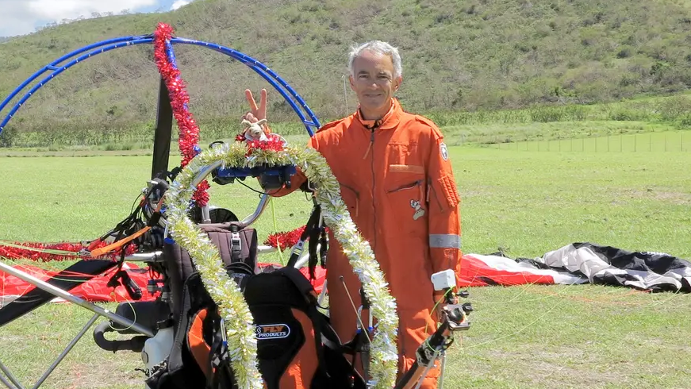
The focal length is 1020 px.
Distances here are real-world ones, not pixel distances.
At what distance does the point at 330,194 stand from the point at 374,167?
0.29 metres

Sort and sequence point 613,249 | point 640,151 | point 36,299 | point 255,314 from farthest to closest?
point 640,151 > point 613,249 > point 36,299 > point 255,314

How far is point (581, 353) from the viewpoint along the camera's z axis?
871cm

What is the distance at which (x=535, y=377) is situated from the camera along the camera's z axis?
312 inches

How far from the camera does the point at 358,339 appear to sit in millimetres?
4881

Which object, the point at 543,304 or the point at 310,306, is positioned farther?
the point at 543,304

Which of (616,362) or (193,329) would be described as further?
(616,362)

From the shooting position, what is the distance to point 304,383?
471cm

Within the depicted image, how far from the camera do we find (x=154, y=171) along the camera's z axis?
571 cm

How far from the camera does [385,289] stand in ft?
15.4

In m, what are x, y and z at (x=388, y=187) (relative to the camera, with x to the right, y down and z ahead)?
(0.20, -0.03, 4.99)

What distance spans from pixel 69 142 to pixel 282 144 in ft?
181

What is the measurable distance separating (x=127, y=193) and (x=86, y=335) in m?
15.9

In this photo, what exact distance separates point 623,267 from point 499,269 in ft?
4.59

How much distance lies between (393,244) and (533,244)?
1062 centimetres

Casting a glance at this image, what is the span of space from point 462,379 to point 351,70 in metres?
3.53

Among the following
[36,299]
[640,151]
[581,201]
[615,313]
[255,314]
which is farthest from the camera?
[640,151]

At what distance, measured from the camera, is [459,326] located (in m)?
3.76

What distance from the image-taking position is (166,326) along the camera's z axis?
530 cm

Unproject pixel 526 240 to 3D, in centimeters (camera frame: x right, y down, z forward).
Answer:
(265, 69, 1562)

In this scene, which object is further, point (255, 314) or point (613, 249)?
point (613, 249)

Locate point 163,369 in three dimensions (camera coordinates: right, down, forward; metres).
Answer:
(-0.92, 0.88, 5.04)

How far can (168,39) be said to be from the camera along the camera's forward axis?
5.59 metres
